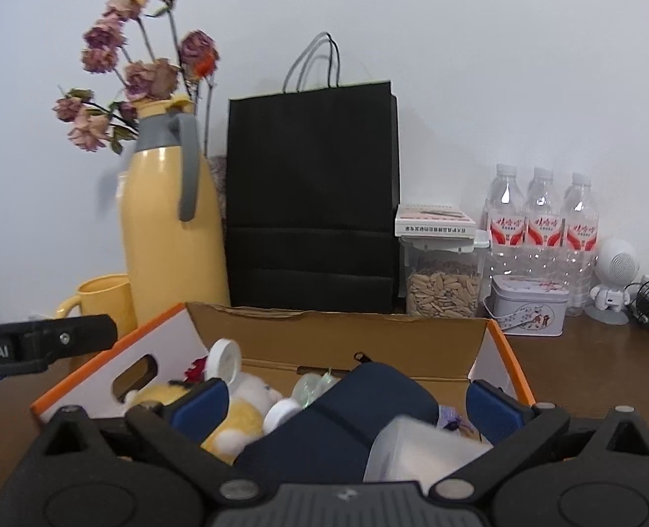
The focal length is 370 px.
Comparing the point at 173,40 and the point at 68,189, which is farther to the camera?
the point at 68,189

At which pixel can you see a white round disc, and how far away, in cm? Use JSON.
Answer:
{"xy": [222, 358], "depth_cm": 23.4}

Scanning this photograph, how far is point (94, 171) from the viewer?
2.423 ft

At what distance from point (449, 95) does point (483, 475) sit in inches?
22.39

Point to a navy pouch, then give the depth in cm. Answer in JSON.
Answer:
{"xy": [348, 413], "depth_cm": 20.4}

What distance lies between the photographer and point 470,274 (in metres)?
0.443

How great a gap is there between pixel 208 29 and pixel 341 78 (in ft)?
0.979

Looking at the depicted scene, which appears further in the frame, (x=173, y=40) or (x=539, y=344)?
(x=173, y=40)

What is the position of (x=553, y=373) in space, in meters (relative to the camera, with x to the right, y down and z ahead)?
(0.248, 0.116, 0.330)

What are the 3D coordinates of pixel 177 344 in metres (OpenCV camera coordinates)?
(-0.154, 0.081, 0.354)

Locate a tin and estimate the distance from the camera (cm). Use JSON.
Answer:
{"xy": [528, 305], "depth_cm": 41.7}

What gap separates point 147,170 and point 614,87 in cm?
71.0

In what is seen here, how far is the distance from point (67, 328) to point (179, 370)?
225 millimetres

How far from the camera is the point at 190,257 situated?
1.388ft

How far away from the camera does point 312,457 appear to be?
0.180 m

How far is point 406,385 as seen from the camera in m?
0.231

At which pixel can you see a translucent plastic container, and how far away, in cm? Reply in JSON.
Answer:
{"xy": [422, 446], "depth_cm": 15.3}

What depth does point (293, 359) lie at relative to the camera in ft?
1.211

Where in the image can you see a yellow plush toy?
[234, 425]

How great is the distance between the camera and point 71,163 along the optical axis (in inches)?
29.91

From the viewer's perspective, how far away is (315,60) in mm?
550

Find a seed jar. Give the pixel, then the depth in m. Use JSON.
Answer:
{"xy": [442, 285], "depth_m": 0.450}

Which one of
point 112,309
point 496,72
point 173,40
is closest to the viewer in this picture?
point 112,309
